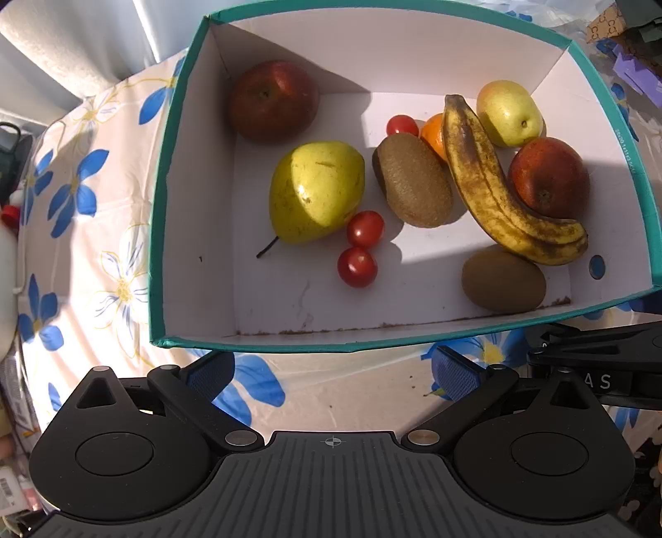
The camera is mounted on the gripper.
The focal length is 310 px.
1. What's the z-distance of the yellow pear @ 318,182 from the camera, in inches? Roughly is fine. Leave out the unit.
7
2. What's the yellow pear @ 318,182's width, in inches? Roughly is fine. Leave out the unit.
2
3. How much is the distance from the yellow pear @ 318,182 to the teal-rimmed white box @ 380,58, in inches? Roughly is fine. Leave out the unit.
5
